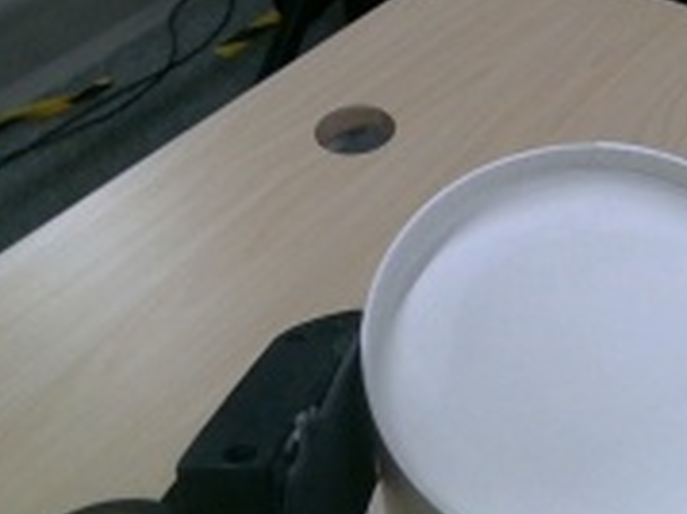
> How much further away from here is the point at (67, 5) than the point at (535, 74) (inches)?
55.3 inches.
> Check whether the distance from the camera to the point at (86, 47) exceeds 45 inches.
Yes.
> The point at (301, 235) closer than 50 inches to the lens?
Yes.
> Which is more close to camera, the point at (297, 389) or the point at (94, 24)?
The point at (297, 389).
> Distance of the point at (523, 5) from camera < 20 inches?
No.
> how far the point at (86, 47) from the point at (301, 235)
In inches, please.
64.1 inches.
